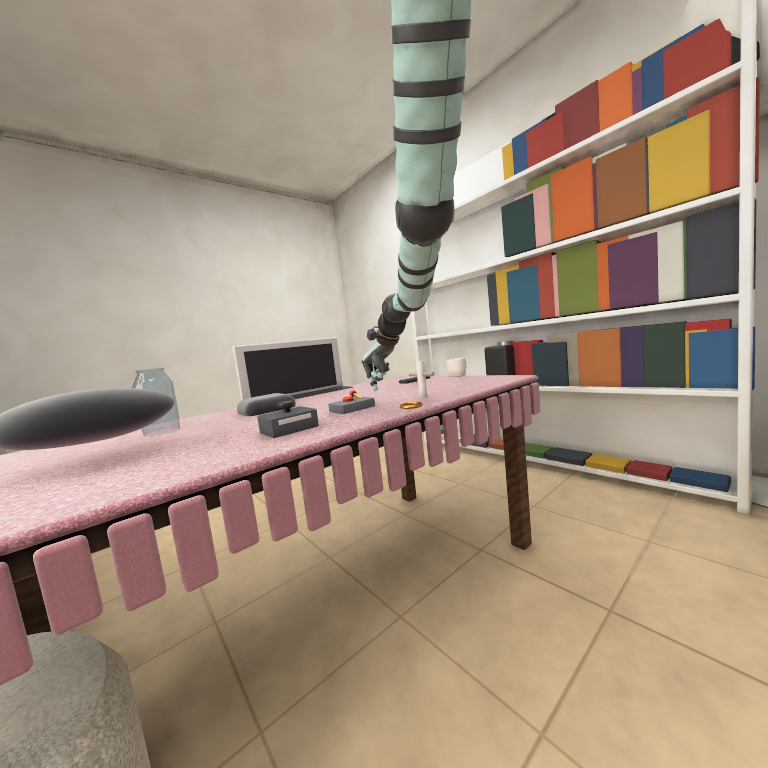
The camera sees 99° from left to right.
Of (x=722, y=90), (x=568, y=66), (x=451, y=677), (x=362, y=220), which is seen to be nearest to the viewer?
(x=451, y=677)

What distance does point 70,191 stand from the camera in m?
2.771

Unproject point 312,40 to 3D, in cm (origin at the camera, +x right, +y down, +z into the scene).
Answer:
(-45.9, -220.4, 209.8)

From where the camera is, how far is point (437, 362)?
3050 millimetres

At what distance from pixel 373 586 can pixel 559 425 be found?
1677 mm

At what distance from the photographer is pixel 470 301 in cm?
267.4

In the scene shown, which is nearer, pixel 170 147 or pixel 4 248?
pixel 4 248

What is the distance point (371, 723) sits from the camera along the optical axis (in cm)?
84.7

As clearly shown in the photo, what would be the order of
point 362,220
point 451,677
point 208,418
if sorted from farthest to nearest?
1. point 362,220
2. point 208,418
3. point 451,677

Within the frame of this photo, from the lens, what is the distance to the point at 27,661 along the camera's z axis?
44.0 centimetres

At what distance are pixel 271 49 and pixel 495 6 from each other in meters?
1.432

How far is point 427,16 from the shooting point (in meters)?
0.361

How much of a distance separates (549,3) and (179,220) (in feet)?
11.147

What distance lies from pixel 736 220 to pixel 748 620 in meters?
1.561

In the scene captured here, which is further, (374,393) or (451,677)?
(374,393)

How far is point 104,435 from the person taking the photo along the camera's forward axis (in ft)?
2.364

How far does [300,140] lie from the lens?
305.7cm

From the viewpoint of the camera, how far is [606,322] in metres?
1.976

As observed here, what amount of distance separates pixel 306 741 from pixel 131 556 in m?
0.735

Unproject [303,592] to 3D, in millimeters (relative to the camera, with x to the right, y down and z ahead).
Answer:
(-331, 857, 1345)

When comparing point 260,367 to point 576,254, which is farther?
point 576,254

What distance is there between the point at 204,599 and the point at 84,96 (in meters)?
3.376

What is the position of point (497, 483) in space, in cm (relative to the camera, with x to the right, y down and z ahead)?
(73.5, 64.4, 211.7)
